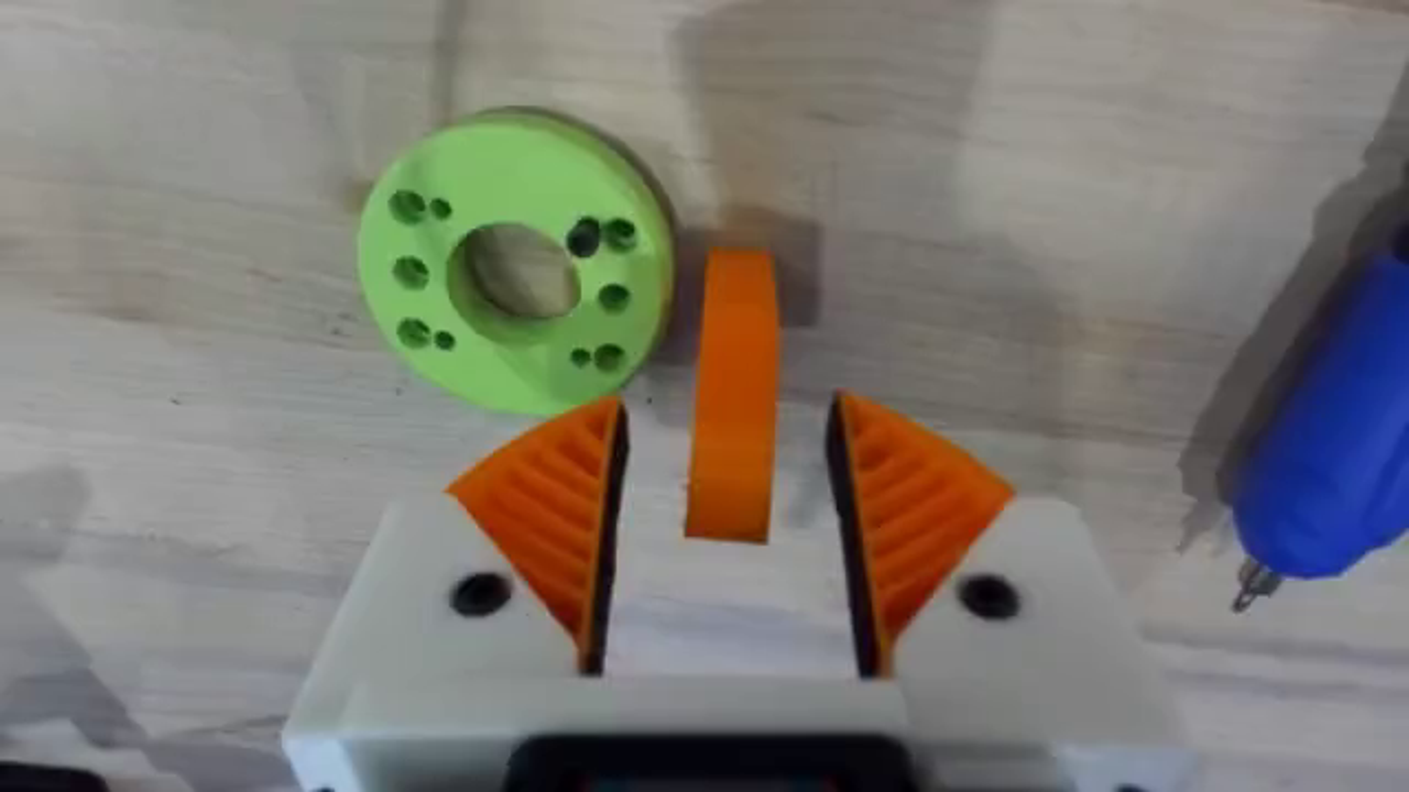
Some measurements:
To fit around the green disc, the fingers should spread 0.086 m.
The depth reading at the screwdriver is 0.232 m.
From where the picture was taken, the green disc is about 0.211 m away.
